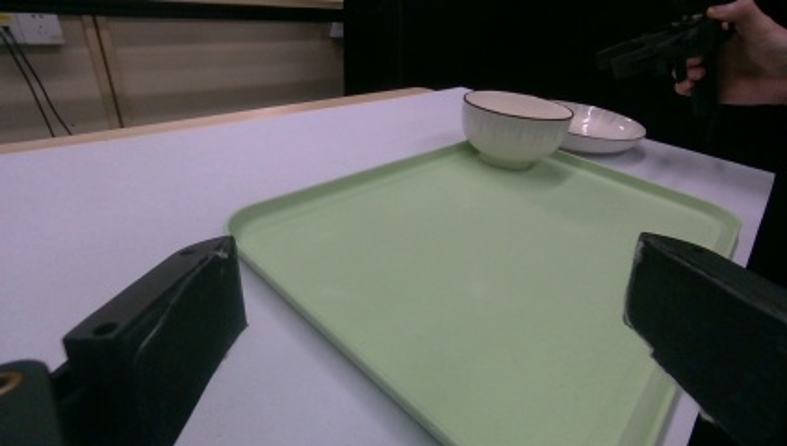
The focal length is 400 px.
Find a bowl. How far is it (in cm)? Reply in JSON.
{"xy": [515, 127], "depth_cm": 38.6}
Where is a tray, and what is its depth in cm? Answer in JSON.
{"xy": [483, 279], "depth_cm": 26.5}
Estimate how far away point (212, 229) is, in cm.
29.0
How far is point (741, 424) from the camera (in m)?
0.06
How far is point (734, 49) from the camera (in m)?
0.44
